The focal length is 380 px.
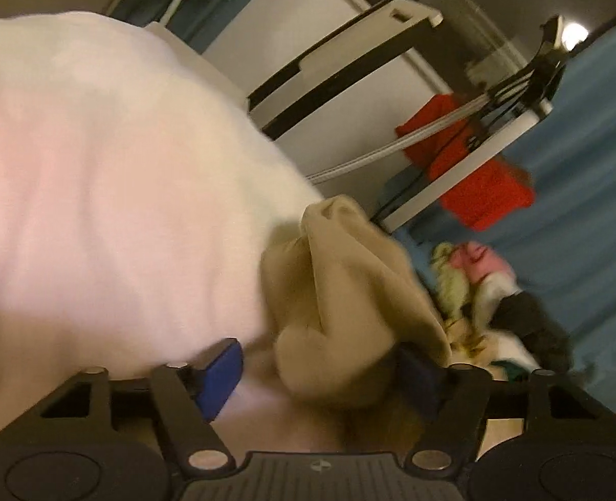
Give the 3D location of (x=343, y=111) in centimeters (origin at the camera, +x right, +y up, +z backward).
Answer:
(13.3, 53.3, -138.6)

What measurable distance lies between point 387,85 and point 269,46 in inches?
19.88

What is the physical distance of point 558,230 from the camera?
47.77 inches

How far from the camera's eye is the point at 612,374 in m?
1.17

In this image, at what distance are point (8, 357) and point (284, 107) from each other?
3.003 feet

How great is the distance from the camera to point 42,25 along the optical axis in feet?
0.52

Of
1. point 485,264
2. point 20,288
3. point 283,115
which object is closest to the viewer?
point 20,288

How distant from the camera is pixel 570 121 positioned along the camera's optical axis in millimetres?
1096

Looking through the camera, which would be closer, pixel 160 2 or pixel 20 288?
pixel 20 288

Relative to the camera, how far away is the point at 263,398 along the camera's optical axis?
0.14m

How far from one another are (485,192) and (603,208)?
69.7cm

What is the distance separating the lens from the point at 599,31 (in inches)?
39.74

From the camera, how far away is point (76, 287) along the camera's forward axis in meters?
0.12

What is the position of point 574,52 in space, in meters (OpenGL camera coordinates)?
(1.006, 0.766, -1.036)

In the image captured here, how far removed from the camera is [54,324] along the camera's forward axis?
10.4 cm

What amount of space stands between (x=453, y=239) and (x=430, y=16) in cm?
78.0

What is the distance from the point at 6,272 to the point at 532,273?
1.51 meters

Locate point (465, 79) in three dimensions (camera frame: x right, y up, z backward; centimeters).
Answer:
(60.1, 66.4, -127.3)

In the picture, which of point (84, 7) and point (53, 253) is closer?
point (53, 253)

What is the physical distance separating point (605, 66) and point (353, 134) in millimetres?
1068

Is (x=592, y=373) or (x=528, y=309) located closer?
(x=528, y=309)

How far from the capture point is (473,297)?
1.07 metres

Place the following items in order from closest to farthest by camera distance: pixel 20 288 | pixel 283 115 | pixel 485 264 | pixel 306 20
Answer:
pixel 20 288 → pixel 283 115 → pixel 485 264 → pixel 306 20
